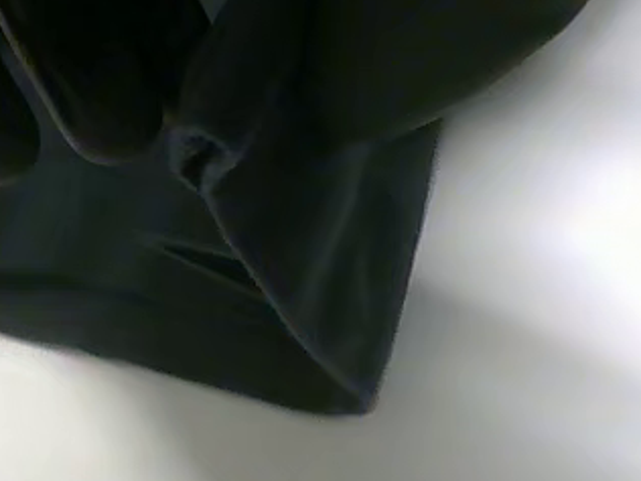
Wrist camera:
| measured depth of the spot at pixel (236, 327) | 213 millimetres |
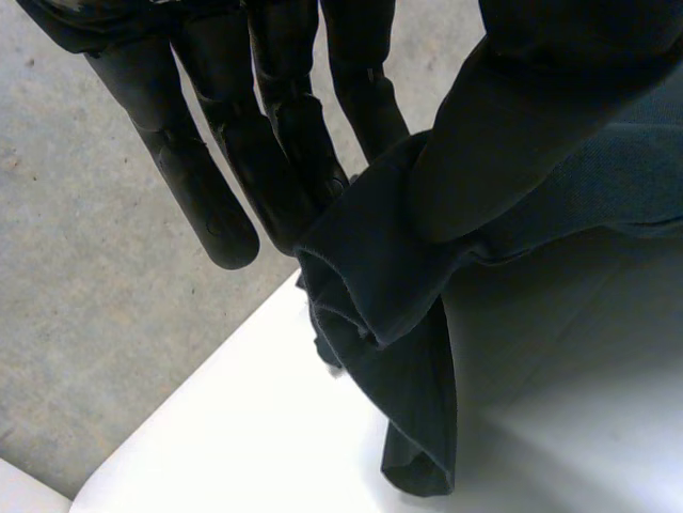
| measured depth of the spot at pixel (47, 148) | 600 millimetres |
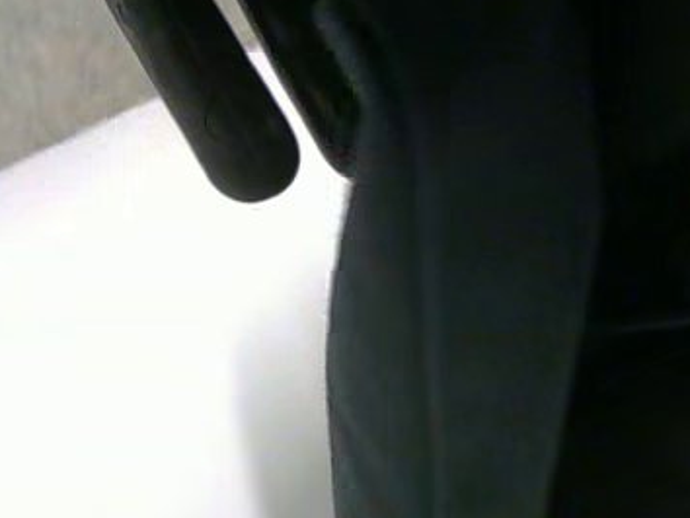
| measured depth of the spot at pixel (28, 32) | 596 millimetres |
